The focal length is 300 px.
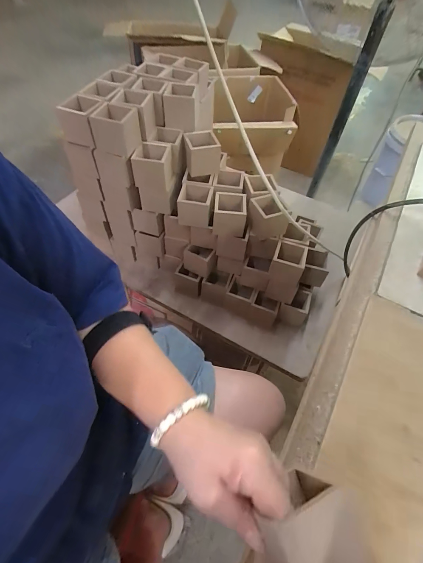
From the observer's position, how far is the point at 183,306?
0.710 m

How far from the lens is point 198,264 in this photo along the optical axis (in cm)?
66.9

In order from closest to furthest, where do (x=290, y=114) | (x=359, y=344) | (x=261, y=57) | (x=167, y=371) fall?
(x=167, y=371), (x=359, y=344), (x=290, y=114), (x=261, y=57)

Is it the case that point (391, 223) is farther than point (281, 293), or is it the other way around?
point (281, 293)

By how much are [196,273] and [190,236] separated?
89 millimetres

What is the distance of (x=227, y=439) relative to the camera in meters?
0.224

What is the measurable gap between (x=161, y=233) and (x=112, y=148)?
0.670 feet

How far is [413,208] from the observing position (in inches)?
21.47

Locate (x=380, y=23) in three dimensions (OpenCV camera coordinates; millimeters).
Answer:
(381, -582, 672)

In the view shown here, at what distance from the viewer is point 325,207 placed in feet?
3.192

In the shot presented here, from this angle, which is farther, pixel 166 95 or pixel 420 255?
pixel 166 95

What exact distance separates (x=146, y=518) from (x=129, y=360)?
498 millimetres

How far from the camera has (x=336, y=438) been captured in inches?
12.70

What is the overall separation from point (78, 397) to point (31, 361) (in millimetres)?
49

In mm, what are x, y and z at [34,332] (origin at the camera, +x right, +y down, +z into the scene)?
(-115, 33, 194)

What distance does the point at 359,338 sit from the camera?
396 millimetres

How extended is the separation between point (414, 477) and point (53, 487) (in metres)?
0.334

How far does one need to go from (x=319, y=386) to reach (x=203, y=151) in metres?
0.476

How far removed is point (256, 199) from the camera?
1.945 feet

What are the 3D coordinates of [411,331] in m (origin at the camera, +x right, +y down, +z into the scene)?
(0.270, 0.067, 0.403)

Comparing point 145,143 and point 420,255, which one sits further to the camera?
point 145,143

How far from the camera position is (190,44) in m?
1.376

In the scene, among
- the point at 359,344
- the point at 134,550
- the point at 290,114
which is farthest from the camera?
the point at 290,114
